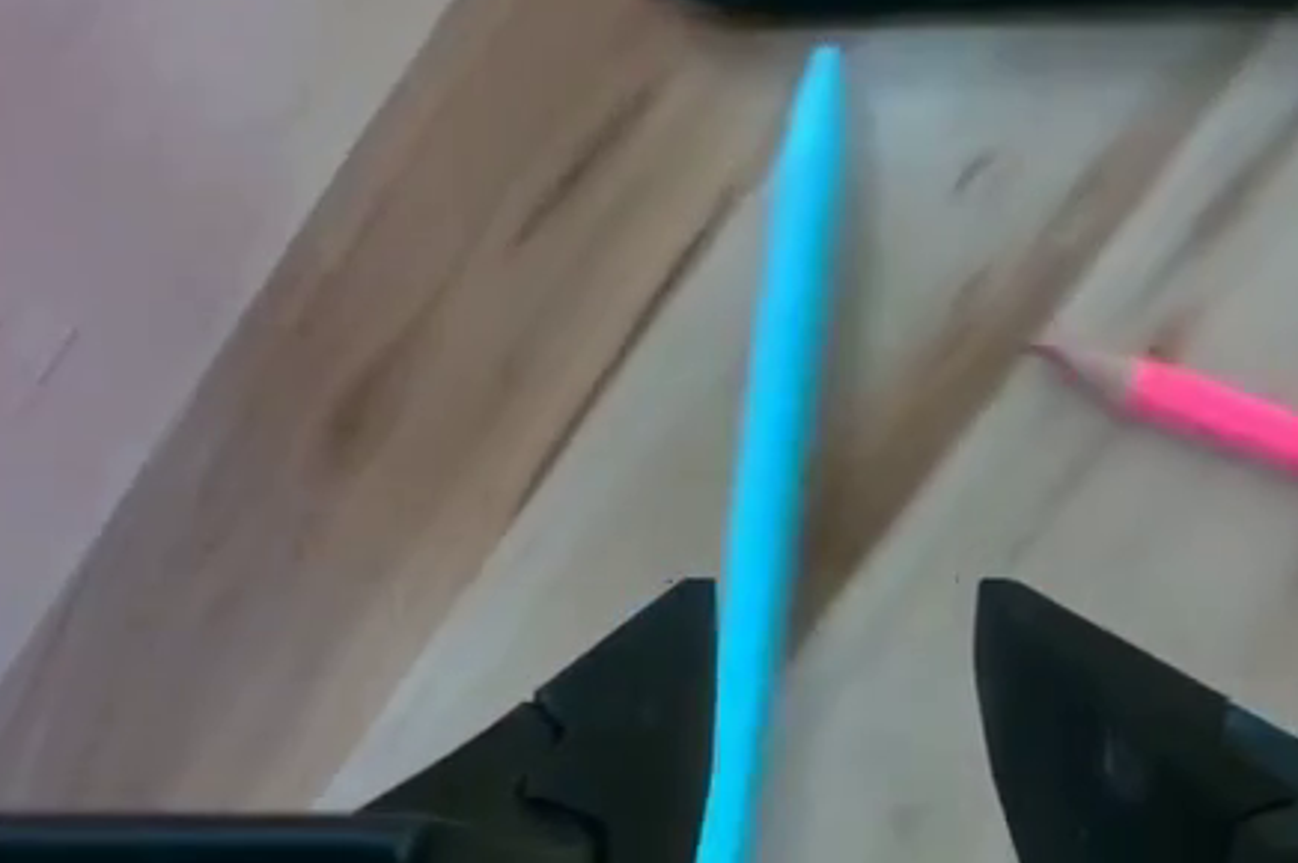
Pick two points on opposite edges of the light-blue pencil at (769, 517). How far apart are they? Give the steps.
Actual size ≈ 1.1 cm
Opposite edges: (726, 512), (803, 522)
Apparent size = √((803 − 726)² + (522 − 512)²) = 78 px
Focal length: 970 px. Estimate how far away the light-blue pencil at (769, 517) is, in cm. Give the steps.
Distance from the camera = focal length × actual size ÷ apparent size = 970 × 1.1 ÷ 78 = 13.7 cm
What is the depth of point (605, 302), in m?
0.13
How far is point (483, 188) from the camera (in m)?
0.13
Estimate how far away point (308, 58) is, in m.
0.12
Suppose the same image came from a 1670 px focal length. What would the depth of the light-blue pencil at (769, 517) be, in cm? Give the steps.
Distance from the camera = focal length × actual size ÷ apparent size = 1670 × 1.1 ÷ 78 = 23.6 cm
